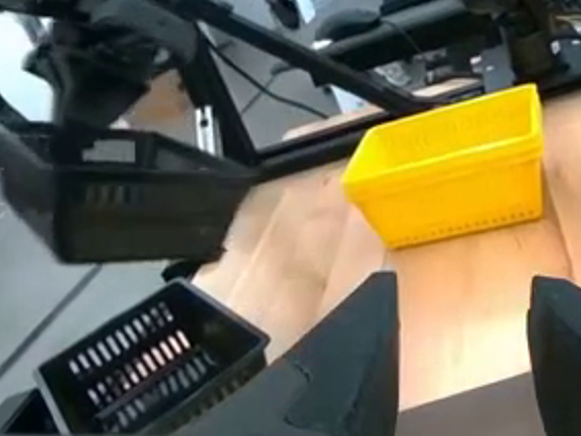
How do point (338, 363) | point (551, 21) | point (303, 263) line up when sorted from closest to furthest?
point (338, 363) → point (303, 263) → point (551, 21)

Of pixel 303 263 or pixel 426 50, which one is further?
pixel 426 50

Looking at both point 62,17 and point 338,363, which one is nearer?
point 338,363

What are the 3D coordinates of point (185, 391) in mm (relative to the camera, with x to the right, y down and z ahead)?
(-69, 118, 478)

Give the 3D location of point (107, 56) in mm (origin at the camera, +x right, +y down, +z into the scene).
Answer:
(-113, -103, 441)

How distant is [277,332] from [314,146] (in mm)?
356

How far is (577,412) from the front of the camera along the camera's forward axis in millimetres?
80

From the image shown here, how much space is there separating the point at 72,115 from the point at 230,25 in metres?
0.331

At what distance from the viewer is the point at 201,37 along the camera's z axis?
76.2 centimetres

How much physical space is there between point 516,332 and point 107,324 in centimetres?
27.9

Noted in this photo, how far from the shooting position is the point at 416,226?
0.520m

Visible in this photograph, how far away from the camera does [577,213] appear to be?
0.454 m

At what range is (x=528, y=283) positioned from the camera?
417 millimetres

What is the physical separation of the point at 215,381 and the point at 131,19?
0.687 ft

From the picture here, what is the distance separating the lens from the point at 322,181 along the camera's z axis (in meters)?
0.735

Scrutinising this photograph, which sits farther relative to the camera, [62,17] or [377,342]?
[62,17]

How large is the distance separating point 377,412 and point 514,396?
173 mm

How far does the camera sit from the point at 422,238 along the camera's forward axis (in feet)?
1.720

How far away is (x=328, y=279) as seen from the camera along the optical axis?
533mm

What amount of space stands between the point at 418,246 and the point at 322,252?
9.2 cm

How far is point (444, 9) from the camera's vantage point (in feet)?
3.393

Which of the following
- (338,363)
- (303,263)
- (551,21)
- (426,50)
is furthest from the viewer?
(426,50)

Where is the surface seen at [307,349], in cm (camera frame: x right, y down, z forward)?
(0.2, 1.5, 7.8)
